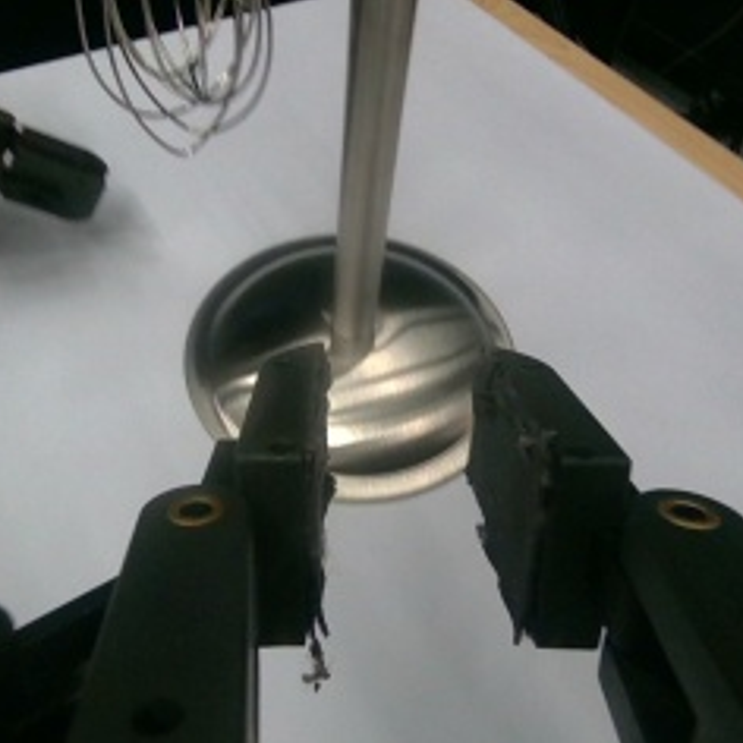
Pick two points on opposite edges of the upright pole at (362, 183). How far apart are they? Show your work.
Physical size ≈ 1.7 cm
Edges: (342, 181), (392, 187)
Size in pixels = √((392 - 342)² + (187 - 181)²) = 50 px
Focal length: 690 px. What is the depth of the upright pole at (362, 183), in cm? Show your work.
Depth = focal length · physical size / size in pixels = 690 · 1.7 / 50 = 23.5 cm
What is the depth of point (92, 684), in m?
0.049
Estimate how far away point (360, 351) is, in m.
0.300
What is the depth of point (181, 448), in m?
0.280
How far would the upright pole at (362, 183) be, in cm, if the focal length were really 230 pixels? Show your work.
Depth = focal length · physical size / size in pixels = 230 · 1.7 / 50 = 7.8 cm
